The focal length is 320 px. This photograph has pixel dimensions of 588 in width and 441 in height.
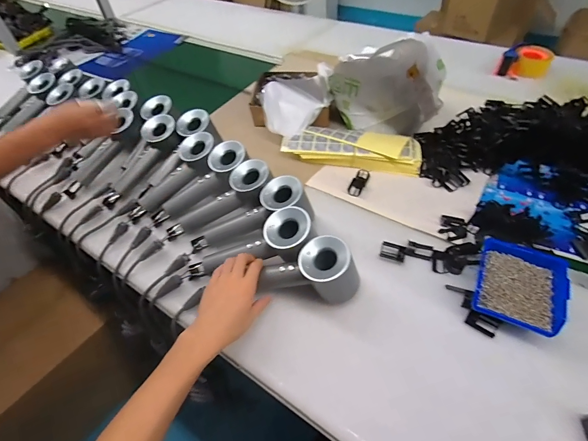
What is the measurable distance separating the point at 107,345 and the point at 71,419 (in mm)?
201

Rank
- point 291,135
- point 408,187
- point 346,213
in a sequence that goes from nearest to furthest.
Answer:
point 346,213 → point 408,187 → point 291,135

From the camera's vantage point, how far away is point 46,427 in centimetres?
86.2

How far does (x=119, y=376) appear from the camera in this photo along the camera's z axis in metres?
0.988

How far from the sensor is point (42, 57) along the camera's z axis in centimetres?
132.7

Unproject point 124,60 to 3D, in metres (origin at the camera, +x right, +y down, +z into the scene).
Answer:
(-0.685, -0.648, 1.314)

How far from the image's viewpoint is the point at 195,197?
673mm

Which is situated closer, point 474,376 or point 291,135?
point 474,376

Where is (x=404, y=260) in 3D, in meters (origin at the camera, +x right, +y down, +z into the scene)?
(0.199, 0.071, 0.581)

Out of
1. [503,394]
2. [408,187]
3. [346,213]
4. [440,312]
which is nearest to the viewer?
[503,394]

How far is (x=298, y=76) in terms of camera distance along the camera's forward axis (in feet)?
3.085

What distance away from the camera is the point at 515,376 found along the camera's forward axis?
0.454 m

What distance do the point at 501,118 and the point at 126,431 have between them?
95.5 cm

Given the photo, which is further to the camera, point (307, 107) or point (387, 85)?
point (307, 107)

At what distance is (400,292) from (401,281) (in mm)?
19

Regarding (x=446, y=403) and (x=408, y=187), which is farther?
(x=408, y=187)

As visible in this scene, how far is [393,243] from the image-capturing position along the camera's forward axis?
1.943 feet

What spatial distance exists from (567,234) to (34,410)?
1302 mm

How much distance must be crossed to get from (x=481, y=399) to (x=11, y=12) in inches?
90.35

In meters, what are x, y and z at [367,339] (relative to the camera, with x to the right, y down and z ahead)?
(0.116, 0.189, 0.516)

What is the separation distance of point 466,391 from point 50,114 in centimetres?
85.5

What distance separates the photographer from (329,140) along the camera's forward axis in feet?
2.558

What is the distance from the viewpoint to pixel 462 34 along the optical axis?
2225 mm
